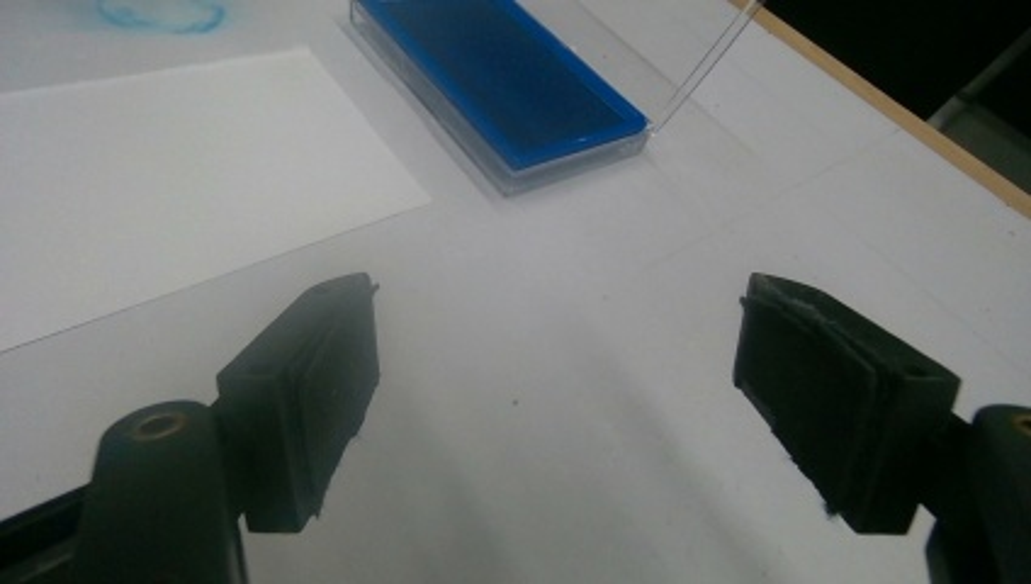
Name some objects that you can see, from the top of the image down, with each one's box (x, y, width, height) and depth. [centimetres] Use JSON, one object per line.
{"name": "blue ink pad", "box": [353, 0, 294, 192], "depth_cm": 23.7}
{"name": "white paper sheet", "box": [0, 49, 428, 301], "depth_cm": 17.2}

